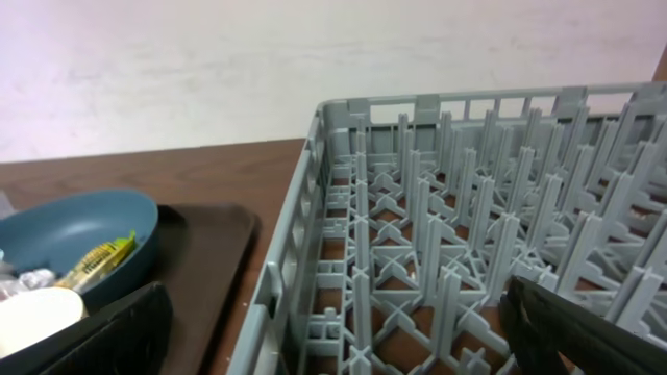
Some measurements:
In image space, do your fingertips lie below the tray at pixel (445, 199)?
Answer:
Yes.
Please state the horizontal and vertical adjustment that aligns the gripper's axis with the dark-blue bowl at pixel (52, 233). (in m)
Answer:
Aligning the claw with the dark-blue bowl at pixel (52, 233) in the tool frame takes 0.322 meters left and 0.139 meters down.
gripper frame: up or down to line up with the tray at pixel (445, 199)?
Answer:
To aim directly at the tray at pixel (445, 199), the end effector must shift, in its own frame, down.
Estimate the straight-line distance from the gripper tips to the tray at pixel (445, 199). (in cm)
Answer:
From the end effector fingertips to the tray at pixel (445, 199) it is 33.9 centimeters.
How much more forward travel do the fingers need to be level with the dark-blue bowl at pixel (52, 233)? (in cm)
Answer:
The dark-blue bowl at pixel (52, 233) lies ahead of the gripper tips, along the gripper axis, by 25.3 centimeters.
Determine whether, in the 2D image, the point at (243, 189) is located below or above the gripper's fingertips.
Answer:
In the 2D image, the point at (243, 189) is above the gripper's fingertips.
